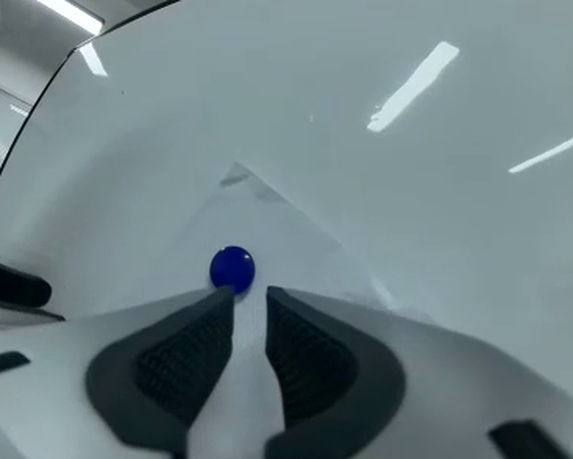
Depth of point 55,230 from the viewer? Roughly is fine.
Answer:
20 cm
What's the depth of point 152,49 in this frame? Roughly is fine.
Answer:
25 cm
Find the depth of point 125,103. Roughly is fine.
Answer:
22 cm
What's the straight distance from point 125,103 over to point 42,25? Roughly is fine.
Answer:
356 cm
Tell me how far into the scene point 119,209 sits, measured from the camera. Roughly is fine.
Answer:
18 cm
